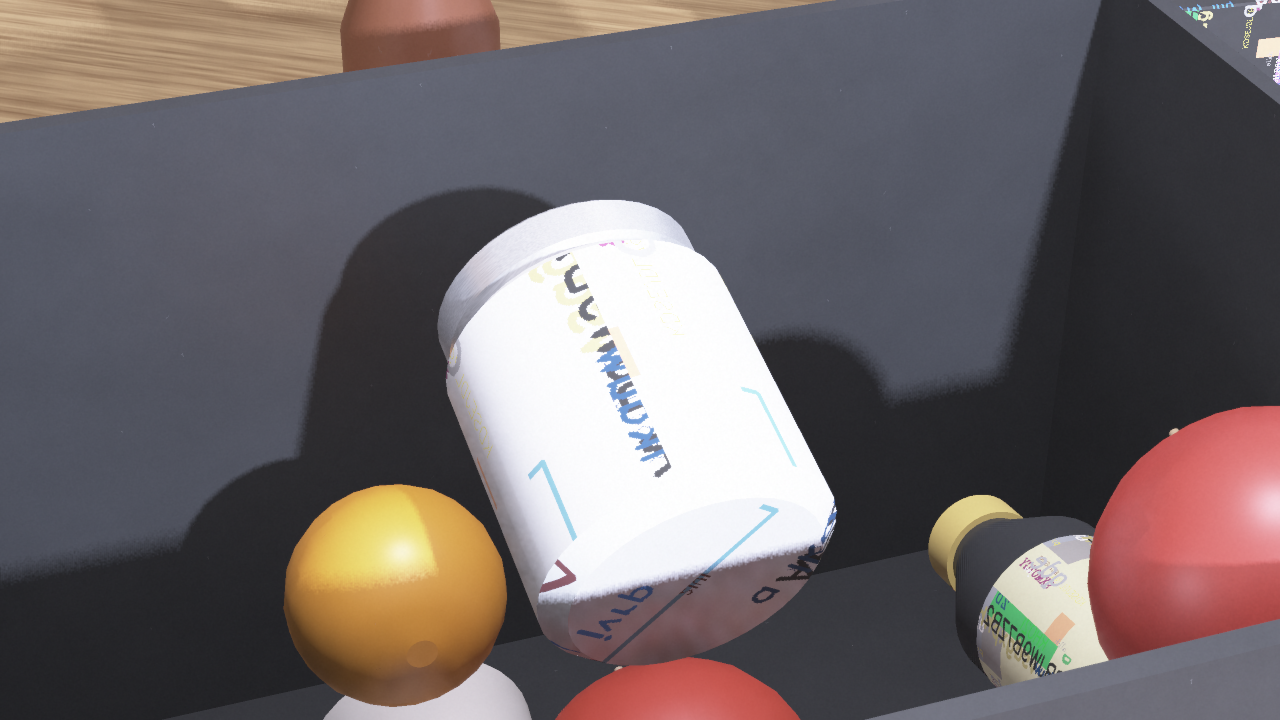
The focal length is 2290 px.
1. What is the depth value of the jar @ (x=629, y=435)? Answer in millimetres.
551mm
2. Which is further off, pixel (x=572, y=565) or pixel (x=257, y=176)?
pixel (x=257, y=176)
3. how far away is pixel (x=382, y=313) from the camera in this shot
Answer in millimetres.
688mm
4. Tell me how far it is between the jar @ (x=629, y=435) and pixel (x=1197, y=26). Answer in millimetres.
239mm
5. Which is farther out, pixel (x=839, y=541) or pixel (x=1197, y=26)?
pixel (x=839, y=541)
